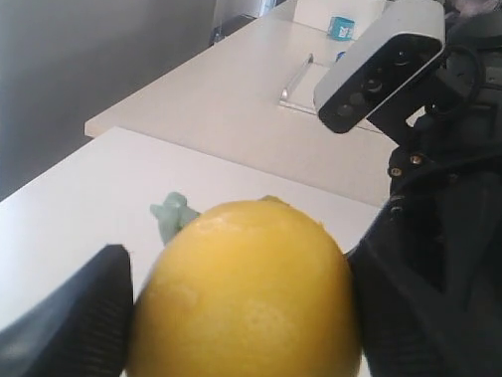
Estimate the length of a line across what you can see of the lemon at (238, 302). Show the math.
Actual span ≈ 4.8 cm
Edges: (137, 302), (352, 302)
Span in the image = 352 − 137 = 215 px
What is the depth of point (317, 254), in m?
0.110
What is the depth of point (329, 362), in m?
0.100
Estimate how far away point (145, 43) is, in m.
1.553
